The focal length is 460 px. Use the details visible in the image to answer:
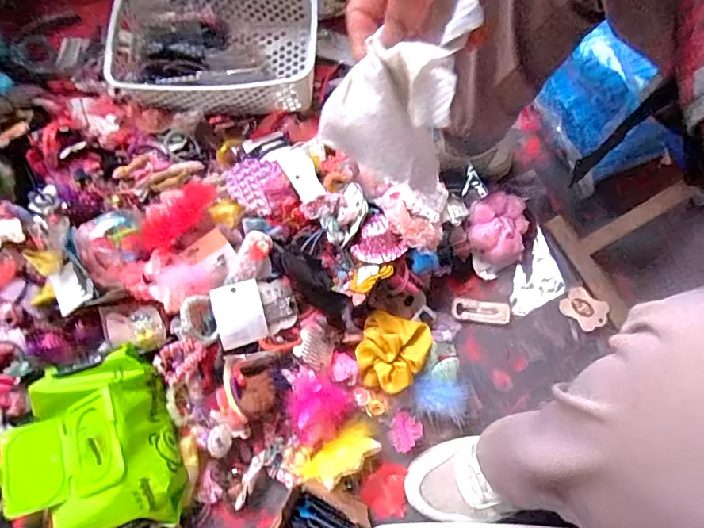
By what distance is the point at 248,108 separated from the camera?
2.299 ft

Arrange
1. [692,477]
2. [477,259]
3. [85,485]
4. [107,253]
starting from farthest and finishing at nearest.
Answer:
[477,259], [107,253], [85,485], [692,477]

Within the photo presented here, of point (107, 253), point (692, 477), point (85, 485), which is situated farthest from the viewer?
point (107, 253)

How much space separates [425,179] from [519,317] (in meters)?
0.43

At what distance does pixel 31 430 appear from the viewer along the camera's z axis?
49.5 cm

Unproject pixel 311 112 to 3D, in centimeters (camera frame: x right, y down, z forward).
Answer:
(-6.4, -24.0, 72.7)

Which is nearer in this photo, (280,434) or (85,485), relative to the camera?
(85,485)

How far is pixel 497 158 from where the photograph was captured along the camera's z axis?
652 millimetres

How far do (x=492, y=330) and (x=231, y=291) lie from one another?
34.6 cm

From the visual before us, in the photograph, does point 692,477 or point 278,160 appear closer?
point 692,477

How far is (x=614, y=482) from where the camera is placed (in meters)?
0.21

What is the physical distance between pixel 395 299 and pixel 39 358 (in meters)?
0.45

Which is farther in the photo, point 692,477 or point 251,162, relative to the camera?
point 251,162

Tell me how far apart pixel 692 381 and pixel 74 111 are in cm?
83.0

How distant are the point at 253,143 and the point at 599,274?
1.727 ft

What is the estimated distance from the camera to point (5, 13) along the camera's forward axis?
76.6cm

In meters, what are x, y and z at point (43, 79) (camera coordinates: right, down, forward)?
(-0.488, -0.291, 0.728)

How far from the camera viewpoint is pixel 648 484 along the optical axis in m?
0.19

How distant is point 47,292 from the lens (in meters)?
0.55

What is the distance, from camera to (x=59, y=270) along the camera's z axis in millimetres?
563

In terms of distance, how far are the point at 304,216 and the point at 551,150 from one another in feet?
1.38

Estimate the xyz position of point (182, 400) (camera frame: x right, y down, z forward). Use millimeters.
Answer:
(-211, 171, 575)

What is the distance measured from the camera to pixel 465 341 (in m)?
0.62
